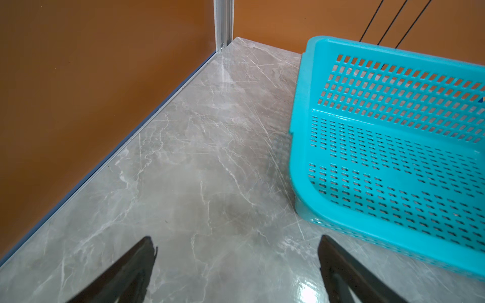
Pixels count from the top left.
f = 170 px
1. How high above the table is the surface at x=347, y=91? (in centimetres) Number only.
4.1
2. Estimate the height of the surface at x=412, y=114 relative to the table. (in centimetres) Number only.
3.4
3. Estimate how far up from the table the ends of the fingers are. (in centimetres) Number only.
10.6
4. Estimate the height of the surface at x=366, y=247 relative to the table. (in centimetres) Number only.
0.0
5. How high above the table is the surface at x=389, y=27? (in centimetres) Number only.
8.0
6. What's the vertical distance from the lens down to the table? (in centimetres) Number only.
21.3
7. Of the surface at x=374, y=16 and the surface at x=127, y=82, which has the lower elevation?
surface at x=127, y=82
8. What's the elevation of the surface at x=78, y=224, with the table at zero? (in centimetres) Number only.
0.0
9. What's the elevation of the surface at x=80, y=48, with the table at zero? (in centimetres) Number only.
10.4
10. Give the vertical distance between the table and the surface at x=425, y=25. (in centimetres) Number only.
9.4
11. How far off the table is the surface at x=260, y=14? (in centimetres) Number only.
5.5
